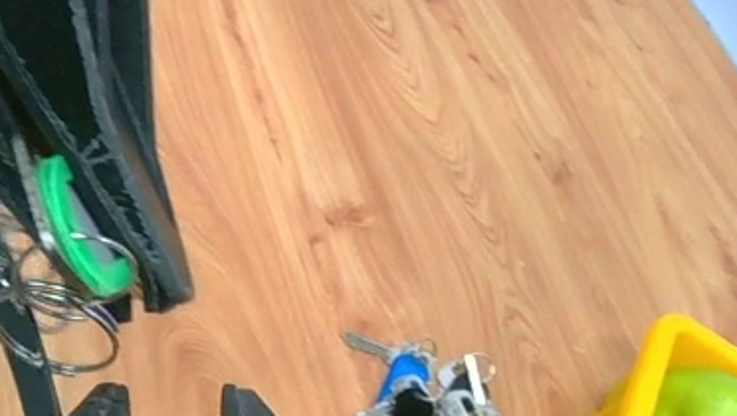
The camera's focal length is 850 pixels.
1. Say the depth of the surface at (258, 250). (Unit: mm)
488 mm.
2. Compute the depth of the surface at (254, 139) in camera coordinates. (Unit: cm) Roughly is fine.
54 cm.
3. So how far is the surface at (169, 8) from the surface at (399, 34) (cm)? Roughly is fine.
18 cm.
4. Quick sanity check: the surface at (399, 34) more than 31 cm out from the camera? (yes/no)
Yes.
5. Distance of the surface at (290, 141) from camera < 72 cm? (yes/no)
Yes.
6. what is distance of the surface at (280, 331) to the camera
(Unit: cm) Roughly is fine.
46 cm.
